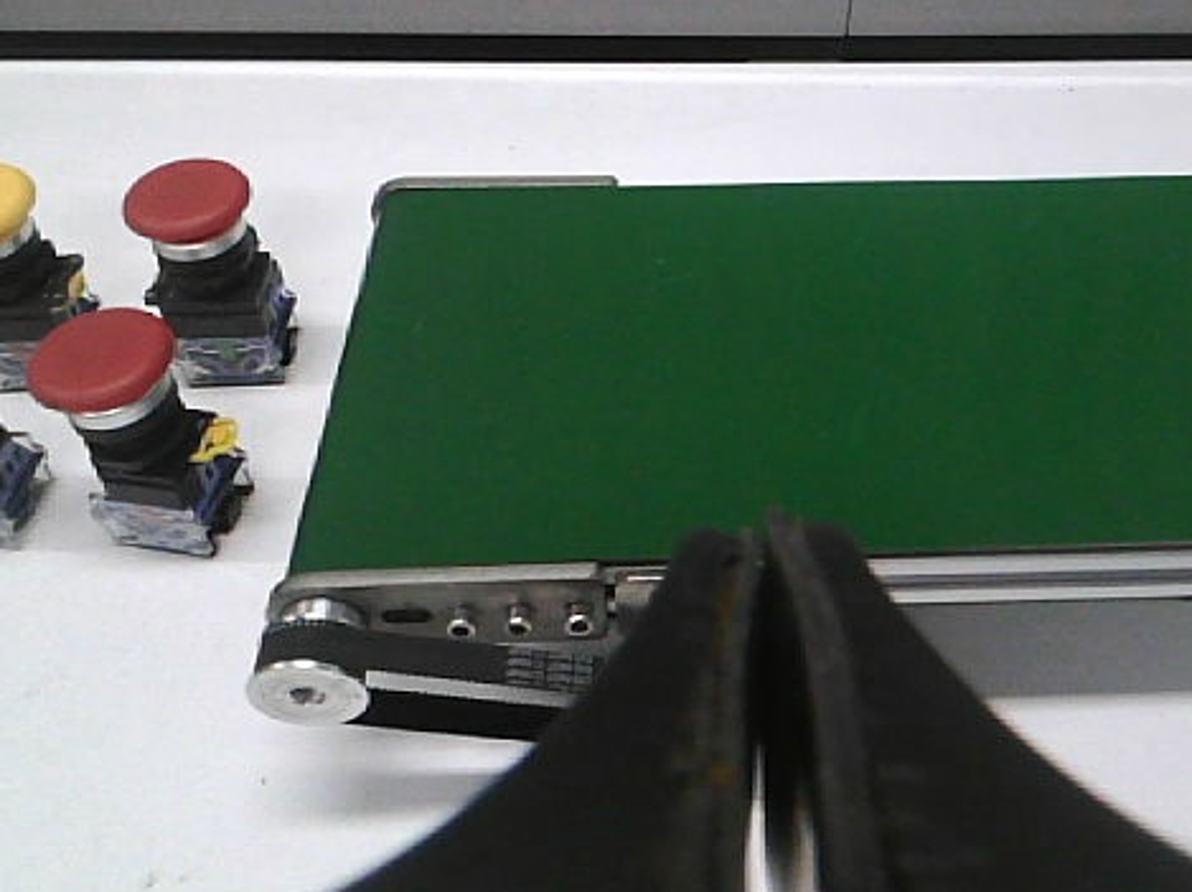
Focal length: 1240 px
**For this image, determine the depth of the red button @ (189, 199). I need it in centimetres.**
roughly 39.3 cm

**Does the red button @ (189, 199) stretch wider than 2 cm? (Y/N)**
Y

